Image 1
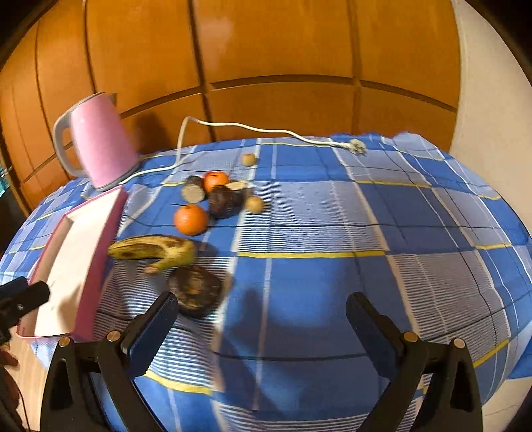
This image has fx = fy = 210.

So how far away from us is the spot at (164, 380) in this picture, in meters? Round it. About 0.10 meters.
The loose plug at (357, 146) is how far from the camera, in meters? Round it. About 0.37 meters.
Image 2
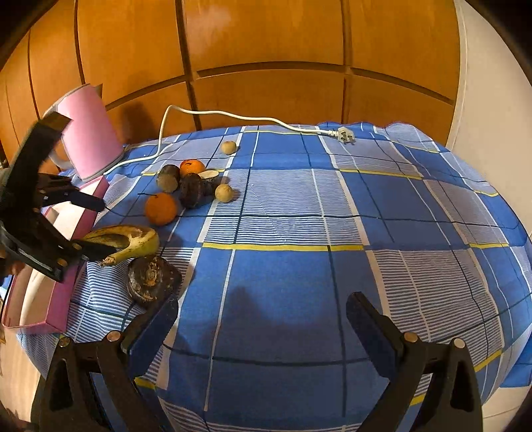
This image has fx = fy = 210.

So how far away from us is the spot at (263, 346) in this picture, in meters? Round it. About 0.13 meters.
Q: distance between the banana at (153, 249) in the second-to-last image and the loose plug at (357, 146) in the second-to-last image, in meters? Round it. About 0.41 meters.
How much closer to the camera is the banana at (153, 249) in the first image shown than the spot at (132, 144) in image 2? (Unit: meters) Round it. 0.29 meters.
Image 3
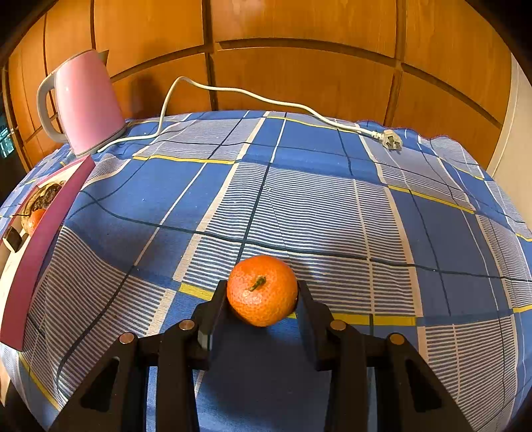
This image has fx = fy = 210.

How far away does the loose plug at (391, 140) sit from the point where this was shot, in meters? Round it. About 0.25 meters.
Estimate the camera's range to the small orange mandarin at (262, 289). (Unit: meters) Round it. About 0.09 meters.
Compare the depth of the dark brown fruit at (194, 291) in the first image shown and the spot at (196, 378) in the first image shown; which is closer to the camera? The spot at (196, 378) in the first image shown.
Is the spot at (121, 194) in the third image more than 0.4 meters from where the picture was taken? No.
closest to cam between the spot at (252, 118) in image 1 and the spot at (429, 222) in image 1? The spot at (429, 222) in image 1.
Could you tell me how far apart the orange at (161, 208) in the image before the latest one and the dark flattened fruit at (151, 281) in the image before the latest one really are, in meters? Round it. About 0.10 meters.
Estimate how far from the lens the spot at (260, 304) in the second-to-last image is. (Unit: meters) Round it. About 0.15 meters.
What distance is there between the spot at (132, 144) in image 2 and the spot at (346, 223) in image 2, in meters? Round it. About 0.62 meters.
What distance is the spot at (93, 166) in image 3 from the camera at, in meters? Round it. About 0.23 meters.
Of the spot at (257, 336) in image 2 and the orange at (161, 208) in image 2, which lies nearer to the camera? The spot at (257, 336) in image 2.
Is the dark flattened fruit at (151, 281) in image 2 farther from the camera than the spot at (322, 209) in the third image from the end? No.
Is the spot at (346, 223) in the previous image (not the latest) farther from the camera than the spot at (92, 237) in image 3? Yes.
